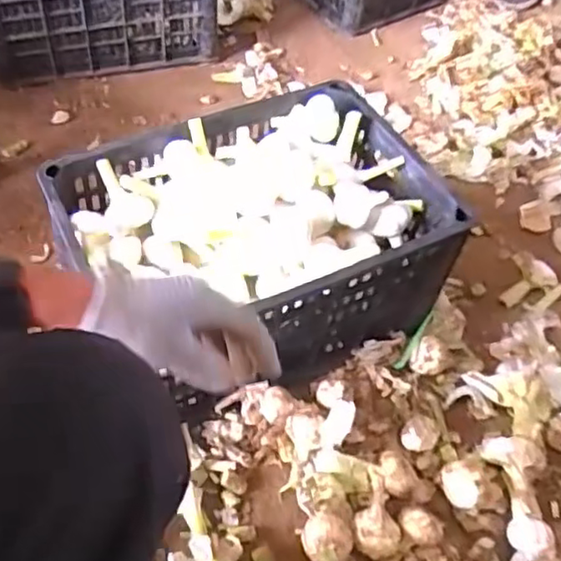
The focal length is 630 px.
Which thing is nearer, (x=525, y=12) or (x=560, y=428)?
(x=560, y=428)

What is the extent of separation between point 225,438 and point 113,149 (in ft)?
1.315

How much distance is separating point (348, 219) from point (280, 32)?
75.3cm

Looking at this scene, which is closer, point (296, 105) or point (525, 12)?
point (296, 105)

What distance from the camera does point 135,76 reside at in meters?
1.262

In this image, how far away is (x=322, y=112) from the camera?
881 mm

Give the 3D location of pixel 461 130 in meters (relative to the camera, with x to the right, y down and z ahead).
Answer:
(0.317, -0.268, 1.232)

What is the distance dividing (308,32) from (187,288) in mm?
1100

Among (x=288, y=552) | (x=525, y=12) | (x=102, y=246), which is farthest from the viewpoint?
(x=525, y=12)

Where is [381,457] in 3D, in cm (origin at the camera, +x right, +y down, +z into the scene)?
(11.8, 21.5, 78.1)

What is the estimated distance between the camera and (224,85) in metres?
1.273

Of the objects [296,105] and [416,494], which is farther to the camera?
[296,105]

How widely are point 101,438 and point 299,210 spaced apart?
20.77 inches

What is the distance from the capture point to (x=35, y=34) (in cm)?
114.8

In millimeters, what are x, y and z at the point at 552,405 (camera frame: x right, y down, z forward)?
(343, 164, 874)

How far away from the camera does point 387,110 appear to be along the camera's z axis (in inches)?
49.64

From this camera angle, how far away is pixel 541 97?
1.238 meters

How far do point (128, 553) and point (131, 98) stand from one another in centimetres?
106.9

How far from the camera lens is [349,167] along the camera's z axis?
2.881 ft

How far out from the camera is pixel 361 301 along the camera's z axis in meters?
0.797

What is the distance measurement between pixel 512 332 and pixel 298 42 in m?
0.776

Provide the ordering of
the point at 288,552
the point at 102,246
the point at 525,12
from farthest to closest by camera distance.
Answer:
the point at 525,12, the point at 102,246, the point at 288,552

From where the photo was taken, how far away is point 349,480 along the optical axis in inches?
30.14
